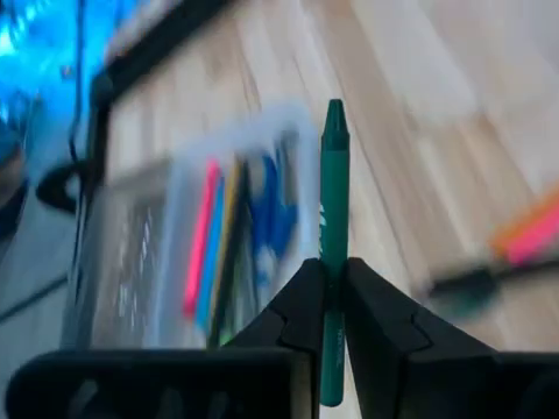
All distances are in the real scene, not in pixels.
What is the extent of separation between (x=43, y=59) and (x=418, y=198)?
13.289 feet

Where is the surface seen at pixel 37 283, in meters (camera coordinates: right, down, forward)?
(-1.435, 0.442, 2.316)

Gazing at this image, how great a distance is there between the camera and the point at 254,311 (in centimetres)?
25.6

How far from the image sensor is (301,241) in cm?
26.3

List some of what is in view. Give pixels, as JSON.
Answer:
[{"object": "green crayon", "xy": [333, 187]}]

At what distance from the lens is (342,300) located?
0.094 metres

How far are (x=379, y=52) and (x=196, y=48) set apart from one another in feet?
0.838

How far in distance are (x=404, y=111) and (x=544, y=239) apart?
122 millimetres

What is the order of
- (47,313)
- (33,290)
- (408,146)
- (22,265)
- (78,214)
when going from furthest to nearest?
1. (22,265)
2. (33,290)
3. (47,313)
4. (78,214)
5. (408,146)

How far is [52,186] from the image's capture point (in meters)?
0.491

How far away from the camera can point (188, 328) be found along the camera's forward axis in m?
0.289

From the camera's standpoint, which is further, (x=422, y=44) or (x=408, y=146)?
(x=422, y=44)

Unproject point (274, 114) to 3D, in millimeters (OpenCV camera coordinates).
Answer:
(-4, -77, 309)

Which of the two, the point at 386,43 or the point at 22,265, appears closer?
the point at 386,43

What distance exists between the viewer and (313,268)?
97mm

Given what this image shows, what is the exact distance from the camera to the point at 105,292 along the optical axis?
0.383m

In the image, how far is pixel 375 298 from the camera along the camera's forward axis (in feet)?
0.254

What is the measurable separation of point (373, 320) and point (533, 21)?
0.247 metres
